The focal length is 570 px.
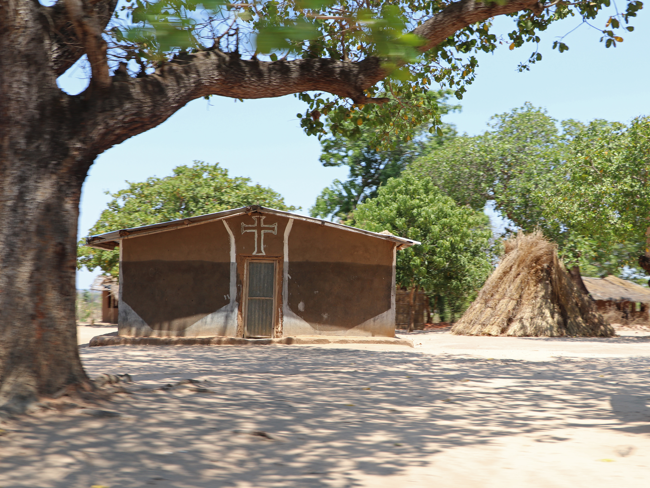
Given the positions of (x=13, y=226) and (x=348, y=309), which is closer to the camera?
(x=13, y=226)

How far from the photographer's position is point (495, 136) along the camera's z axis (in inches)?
1101

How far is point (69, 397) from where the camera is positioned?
4.70 meters

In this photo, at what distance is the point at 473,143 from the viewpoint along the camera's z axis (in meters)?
27.3

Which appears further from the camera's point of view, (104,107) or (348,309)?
(348,309)

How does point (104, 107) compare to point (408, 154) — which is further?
point (408, 154)

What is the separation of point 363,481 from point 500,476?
0.85 meters

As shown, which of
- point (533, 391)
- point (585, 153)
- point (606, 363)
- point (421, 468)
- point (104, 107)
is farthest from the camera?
point (585, 153)

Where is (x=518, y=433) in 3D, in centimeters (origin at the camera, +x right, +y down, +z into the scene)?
(155, 152, 459)

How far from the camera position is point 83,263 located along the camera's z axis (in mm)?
23087

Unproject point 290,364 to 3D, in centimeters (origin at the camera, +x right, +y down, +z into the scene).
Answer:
(-54, 190, 898)

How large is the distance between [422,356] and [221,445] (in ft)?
23.8

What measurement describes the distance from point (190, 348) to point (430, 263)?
1203 cm

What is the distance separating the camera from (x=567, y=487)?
3253 millimetres

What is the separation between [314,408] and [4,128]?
373 centimetres

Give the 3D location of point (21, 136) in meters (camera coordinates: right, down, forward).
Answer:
(-2.63, -0.93, 4.89)

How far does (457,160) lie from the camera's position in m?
27.2

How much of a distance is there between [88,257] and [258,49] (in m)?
22.7

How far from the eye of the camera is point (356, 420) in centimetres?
492

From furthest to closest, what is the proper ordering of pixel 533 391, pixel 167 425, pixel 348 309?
pixel 348 309 > pixel 533 391 > pixel 167 425

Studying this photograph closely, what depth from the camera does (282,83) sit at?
20.1ft

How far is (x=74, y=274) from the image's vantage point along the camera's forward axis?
501 cm

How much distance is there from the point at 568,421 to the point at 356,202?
2868 centimetres
